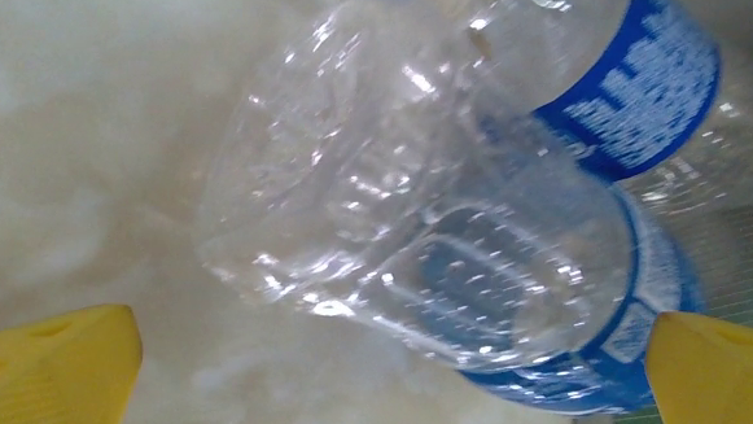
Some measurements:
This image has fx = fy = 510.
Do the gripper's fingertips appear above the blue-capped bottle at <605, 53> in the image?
no

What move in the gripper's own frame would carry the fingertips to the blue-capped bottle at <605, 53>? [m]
0.049 right / 0.040 up / 0.046 forward

